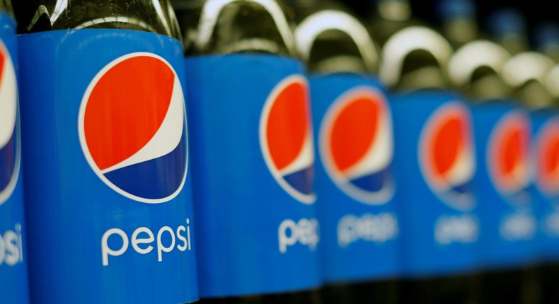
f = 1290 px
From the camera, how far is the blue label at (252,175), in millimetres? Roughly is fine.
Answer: 644
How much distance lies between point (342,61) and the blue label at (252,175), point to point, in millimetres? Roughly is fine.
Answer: 137
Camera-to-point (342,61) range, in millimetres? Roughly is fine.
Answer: 754
